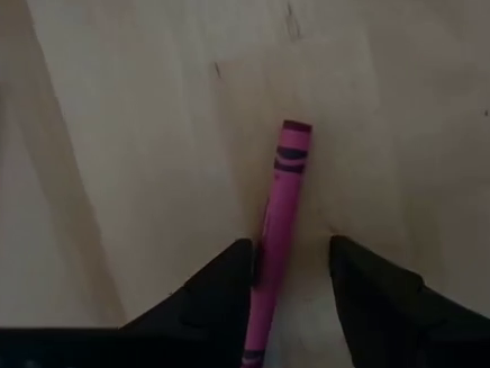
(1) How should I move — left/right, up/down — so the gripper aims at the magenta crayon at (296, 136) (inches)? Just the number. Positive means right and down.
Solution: -0.1, -1.4
